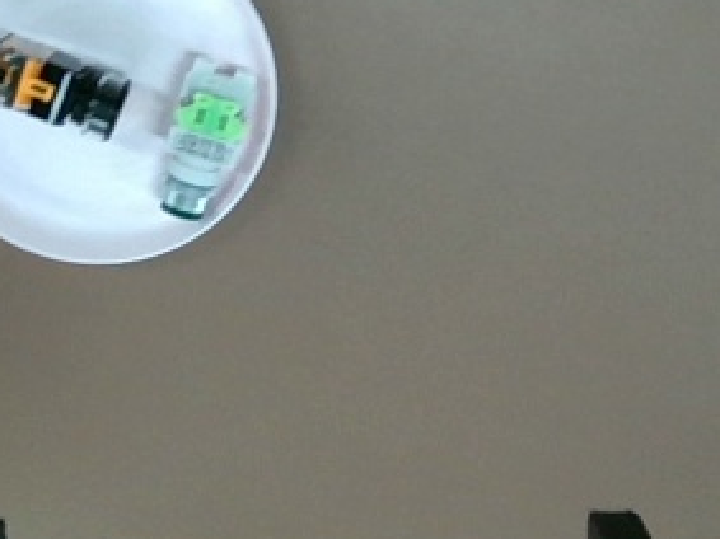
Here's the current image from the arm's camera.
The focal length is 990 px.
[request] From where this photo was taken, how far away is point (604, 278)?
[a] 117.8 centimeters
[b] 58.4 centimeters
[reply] [b] 58.4 centimeters
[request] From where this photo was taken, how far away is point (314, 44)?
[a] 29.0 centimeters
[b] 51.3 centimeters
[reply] [b] 51.3 centimeters
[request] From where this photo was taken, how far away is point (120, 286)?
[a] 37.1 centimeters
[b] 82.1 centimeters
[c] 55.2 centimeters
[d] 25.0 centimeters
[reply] [c] 55.2 centimeters
